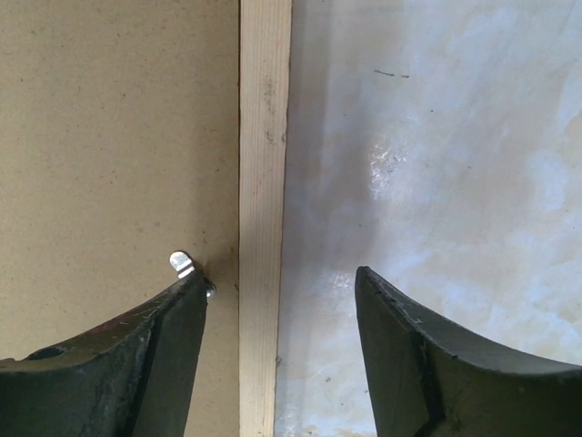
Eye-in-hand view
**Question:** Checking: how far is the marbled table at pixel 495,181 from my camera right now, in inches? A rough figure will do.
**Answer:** 6

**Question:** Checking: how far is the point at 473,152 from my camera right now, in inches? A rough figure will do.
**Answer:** 6

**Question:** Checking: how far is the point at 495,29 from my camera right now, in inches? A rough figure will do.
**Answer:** 5

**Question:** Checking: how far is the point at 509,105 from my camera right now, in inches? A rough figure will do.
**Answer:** 6

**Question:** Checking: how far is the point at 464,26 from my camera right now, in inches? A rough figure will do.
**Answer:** 5

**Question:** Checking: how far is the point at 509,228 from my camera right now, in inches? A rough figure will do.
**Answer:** 6

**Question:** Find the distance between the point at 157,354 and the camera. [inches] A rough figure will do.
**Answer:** 4

